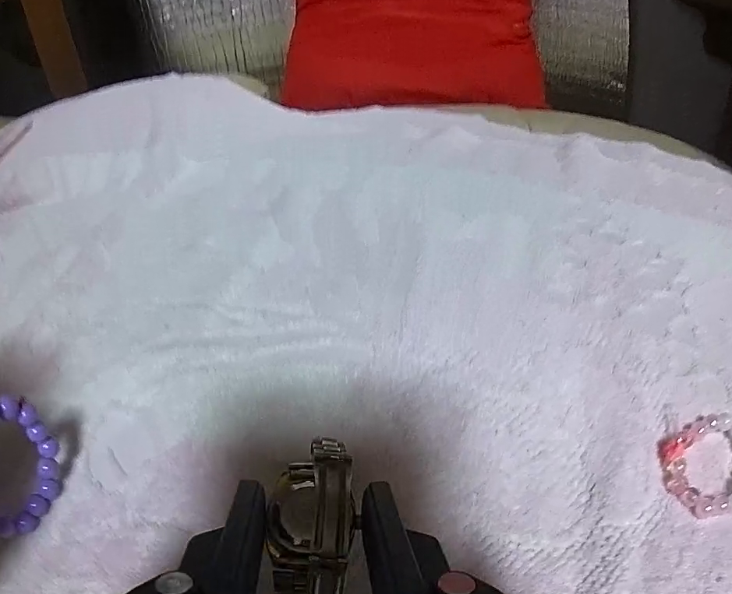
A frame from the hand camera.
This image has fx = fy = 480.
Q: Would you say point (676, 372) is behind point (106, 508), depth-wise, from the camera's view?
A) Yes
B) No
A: A
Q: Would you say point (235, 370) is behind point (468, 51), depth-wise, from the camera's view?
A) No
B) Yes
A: A
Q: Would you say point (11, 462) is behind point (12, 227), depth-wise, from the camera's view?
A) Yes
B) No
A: B
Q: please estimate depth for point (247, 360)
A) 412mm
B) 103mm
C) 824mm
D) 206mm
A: D
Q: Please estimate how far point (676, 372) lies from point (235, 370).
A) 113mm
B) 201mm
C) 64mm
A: B
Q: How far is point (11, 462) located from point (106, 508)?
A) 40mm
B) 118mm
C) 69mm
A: C
